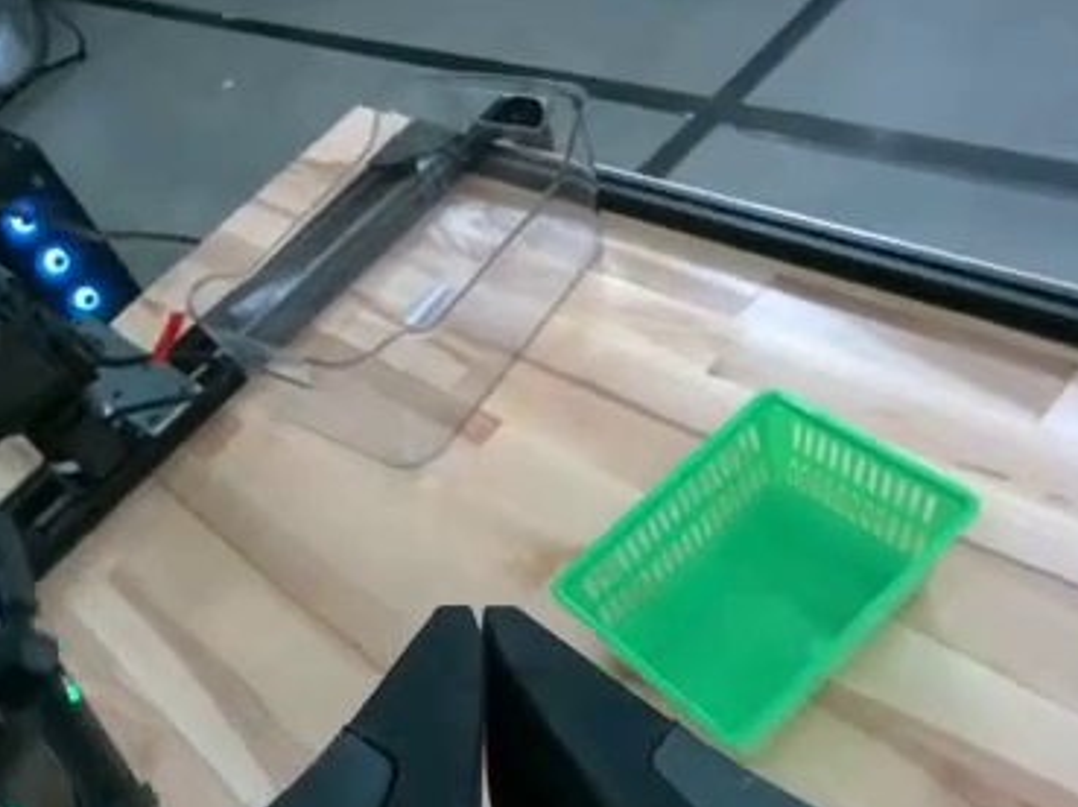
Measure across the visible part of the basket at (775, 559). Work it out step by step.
Physical size ≈ 15.1 cm
Edge pixels: (644, 676), (877, 442)
Size in pixels = √((877 − 644)² + (676 − 442)²) = 330 px
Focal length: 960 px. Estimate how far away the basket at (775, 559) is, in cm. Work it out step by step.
Distance = focal length × physical size ÷ size in pixels = 960 × 15.1 ÷ 330 = 43.9 cm
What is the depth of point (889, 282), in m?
0.54
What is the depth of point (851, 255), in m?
0.56
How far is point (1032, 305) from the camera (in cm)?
49.1
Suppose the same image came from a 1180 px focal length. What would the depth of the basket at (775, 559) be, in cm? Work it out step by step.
Distance = focal length × physical size ÷ size in pixels = 1180 × 15.1 ÷ 330 = 54.0 cm
